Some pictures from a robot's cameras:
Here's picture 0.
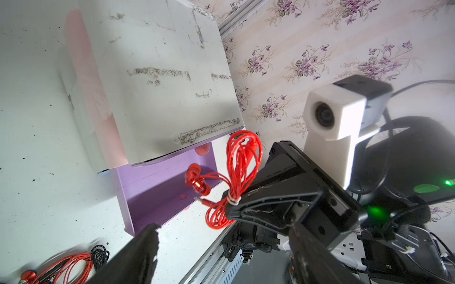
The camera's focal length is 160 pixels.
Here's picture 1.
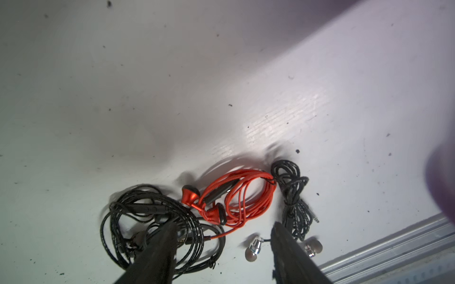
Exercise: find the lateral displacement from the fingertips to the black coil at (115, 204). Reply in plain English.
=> Roughly 3 inches to the left.
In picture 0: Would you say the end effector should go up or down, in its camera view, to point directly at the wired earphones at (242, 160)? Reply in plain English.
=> Up, in the image.
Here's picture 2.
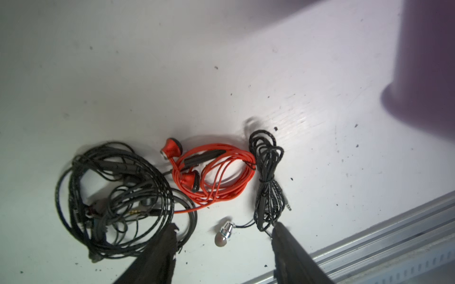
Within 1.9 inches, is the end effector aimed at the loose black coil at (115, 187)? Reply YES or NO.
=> NO
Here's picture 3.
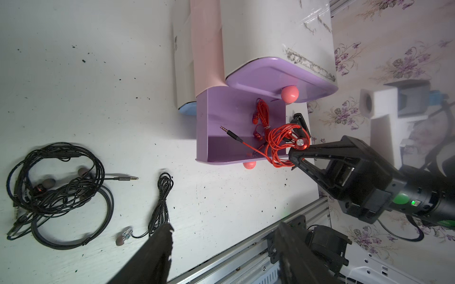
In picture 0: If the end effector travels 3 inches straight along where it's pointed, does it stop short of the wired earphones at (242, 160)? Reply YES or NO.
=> NO
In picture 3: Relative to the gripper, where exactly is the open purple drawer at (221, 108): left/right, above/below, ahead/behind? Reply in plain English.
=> The fingertips need to go 0 inches to the left, 0 inches up and 8 inches forward.
